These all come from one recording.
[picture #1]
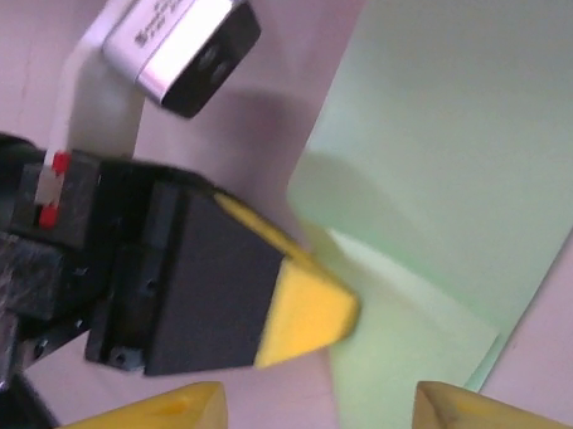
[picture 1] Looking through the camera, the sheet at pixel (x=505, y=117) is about 14.5 cm away.
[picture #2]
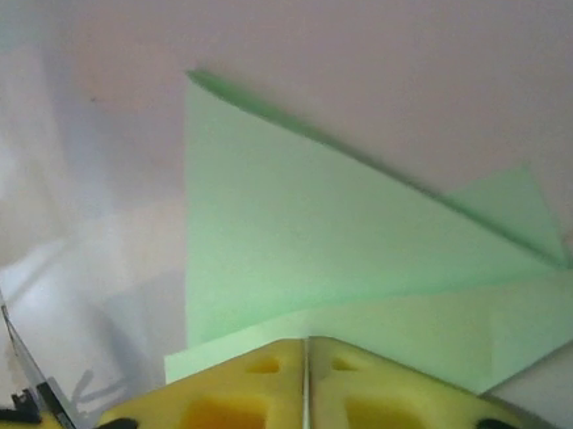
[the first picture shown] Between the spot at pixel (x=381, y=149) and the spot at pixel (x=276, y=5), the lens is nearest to the spot at pixel (x=381, y=149).
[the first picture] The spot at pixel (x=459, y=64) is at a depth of 15.7 cm.
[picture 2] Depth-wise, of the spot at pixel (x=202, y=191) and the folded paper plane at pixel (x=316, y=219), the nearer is the folded paper plane at pixel (x=316, y=219).
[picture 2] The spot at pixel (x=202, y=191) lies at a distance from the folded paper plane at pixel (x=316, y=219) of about 4.2 cm.
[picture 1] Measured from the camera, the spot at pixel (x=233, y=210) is 15.9 cm away.
